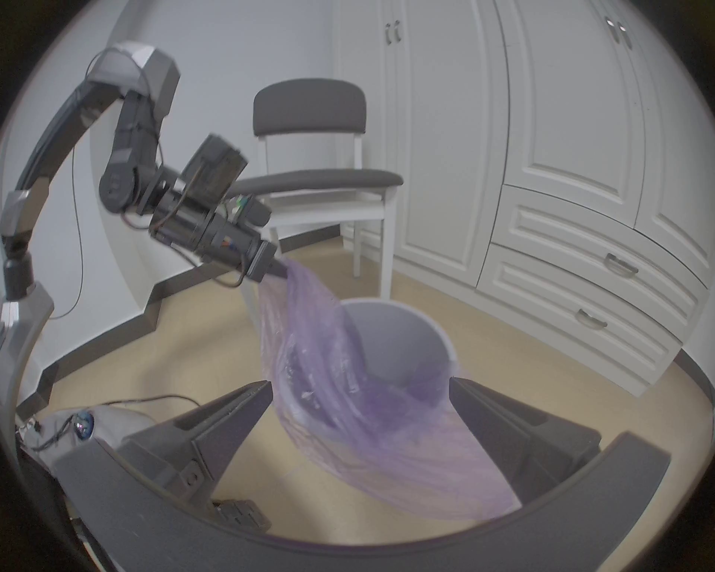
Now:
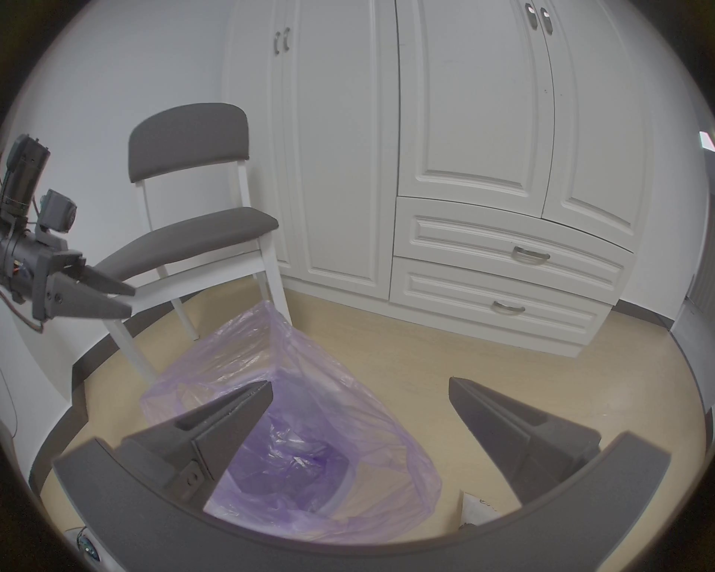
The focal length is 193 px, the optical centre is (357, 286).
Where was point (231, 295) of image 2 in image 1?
[321, 257]
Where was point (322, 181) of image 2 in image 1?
[431, 161]
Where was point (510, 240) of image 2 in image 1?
[604, 245]
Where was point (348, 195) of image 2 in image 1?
[455, 178]
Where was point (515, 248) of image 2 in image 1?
[608, 255]
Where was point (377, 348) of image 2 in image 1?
[456, 329]
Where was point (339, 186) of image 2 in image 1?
[447, 168]
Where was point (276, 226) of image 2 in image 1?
[401, 183]
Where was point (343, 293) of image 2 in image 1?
[431, 273]
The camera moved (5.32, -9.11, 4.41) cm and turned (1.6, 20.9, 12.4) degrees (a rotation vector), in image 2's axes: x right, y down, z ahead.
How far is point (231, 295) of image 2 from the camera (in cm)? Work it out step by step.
In image 1: (321, 257)
Lens distortion: too large to triangulate
Depth ~ 88.8 cm
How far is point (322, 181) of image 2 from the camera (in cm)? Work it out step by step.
In image 1: (431, 161)
Lens distortion: too large to triangulate
Depth ~ 57.5 cm
